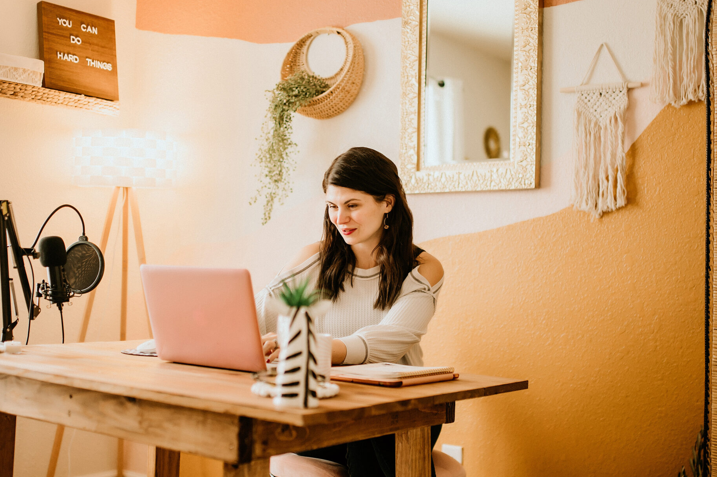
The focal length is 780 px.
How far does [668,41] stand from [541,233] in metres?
0.67

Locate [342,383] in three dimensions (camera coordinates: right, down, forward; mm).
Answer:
(-33, 286, 1542)

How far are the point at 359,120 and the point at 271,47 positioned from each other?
56cm

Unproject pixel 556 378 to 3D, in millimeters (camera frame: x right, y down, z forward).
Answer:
(619, 439, 2496)

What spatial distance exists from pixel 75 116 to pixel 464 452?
217 cm

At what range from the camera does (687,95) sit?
2.30 meters

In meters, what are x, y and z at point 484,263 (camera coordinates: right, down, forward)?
(0.42, 0.08, 2.65)

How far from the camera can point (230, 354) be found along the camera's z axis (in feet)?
5.29

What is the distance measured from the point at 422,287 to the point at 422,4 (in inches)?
47.3

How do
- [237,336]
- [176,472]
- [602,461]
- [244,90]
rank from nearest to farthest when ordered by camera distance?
[237,336], [176,472], [602,461], [244,90]

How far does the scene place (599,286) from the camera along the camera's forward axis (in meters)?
2.43

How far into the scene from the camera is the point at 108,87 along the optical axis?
3393mm

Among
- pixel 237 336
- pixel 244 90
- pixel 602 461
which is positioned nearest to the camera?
pixel 237 336

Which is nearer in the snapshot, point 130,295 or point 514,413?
point 514,413

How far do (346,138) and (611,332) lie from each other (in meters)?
1.19

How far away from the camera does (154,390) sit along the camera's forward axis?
134 centimetres

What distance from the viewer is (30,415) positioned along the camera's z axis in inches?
65.9

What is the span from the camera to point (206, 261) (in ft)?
11.1

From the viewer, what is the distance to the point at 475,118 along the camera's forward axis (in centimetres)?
266

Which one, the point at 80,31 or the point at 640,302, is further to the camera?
the point at 80,31

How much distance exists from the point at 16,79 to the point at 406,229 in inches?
67.7

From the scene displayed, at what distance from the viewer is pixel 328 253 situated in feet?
7.41

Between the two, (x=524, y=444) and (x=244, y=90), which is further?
(x=244, y=90)
